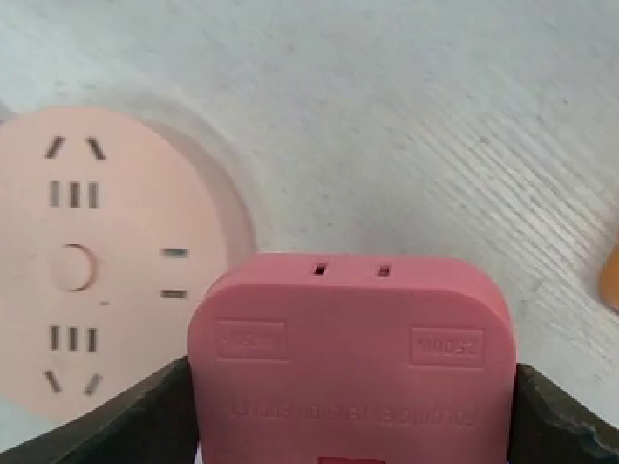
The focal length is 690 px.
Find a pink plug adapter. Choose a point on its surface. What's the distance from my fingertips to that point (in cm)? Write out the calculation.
Where the fingertips would meet: pixel (353, 379), depth ≈ 14.9 cm
Pink plug adapter: pixel (353, 375), depth ≈ 13.3 cm
Ahead = object depth − fingertip depth = 13.3 − 14.9 = -1.6 cm
Right of the fingertips ≈ 0.1 cm
Down from the fingertips ≈ -0.2 cm
Total distance = √(ahead² + right² + down²) = √((-1.6)² + 0.1² + (-0.2)²) = 1.6 cm
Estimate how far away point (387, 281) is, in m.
0.13
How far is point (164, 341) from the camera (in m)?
0.21
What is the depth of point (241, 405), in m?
0.14
